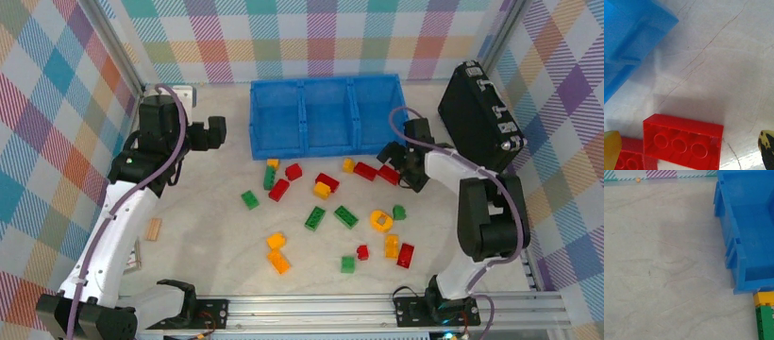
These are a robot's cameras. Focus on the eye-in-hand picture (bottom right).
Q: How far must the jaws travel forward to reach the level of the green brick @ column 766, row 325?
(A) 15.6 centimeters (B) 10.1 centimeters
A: A
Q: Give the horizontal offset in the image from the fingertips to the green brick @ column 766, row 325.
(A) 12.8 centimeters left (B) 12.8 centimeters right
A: B
